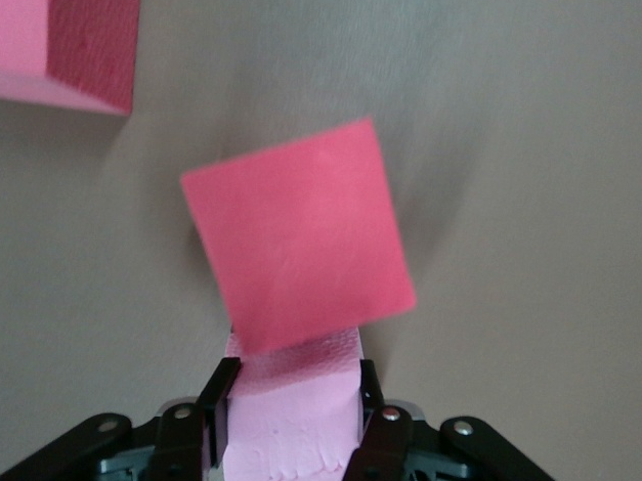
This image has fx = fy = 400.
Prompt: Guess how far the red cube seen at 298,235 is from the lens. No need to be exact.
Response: Approx. 12 cm.

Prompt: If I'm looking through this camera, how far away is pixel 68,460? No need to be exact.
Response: Approx. 9 cm.

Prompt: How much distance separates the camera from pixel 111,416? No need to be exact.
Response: Approx. 11 cm.

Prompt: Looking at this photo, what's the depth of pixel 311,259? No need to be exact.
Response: Approx. 12 cm.

